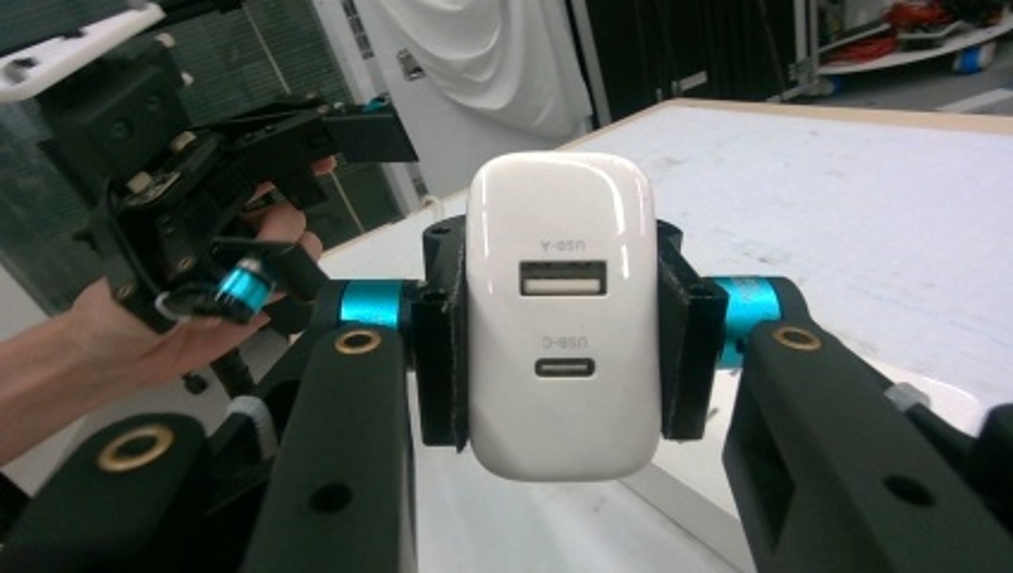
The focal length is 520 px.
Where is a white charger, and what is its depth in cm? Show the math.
Pixel: (565, 387)
Edge pixels: (560, 153), (566, 477)
Size in the image = √((566 − 560)² + (477 − 153)²) = 324 px
True size ≈ 5.9 cm
Depth = focal length × true size / size in the image = 520 × 5.9 / 324 = 9.5 cm
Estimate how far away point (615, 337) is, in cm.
9.3
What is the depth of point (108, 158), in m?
0.200
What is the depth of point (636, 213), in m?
0.093
